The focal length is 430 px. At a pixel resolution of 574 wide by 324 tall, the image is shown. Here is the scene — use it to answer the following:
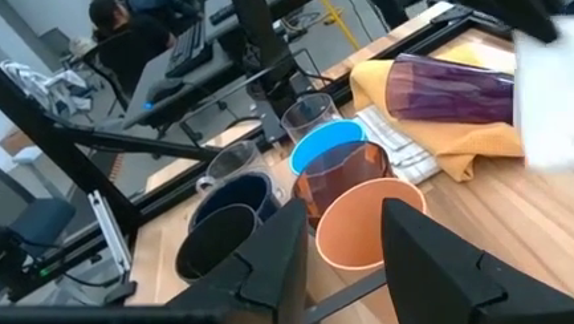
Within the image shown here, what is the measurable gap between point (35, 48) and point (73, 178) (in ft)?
15.324

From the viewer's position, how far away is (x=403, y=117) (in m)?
0.565

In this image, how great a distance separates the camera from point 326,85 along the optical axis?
829 mm

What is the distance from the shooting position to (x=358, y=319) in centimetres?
43.1

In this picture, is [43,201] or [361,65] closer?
[361,65]

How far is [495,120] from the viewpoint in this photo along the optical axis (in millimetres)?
490

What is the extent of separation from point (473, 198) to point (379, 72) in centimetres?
25.8

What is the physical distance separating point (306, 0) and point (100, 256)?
0.776 m

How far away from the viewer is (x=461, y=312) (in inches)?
2.51

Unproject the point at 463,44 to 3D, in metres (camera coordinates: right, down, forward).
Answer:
(0.309, -0.205, 0.723)

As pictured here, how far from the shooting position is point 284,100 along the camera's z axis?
76.5cm

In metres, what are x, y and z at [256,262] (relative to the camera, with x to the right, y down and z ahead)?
(-0.005, 0.016, 0.072)

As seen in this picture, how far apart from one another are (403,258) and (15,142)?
5.949 metres

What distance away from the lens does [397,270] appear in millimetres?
93

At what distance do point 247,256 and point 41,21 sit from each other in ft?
17.797

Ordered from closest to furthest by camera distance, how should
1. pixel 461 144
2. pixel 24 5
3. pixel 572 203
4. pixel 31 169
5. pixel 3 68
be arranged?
1. pixel 572 203
2. pixel 461 144
3. pixel 3 68
4. pixel 31 169
5. pixel 24 5

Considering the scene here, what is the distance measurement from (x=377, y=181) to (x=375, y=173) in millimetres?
60

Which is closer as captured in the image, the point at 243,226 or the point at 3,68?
the point at 243,226

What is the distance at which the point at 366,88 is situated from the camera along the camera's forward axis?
656 millimetres

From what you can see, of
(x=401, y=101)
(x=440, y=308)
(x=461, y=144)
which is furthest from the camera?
(x=401, y=101)

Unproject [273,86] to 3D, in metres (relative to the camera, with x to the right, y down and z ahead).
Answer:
(-0.022, -0.131, 0.742)

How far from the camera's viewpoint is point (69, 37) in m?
4.739

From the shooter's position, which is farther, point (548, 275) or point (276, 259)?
point (548, 275)
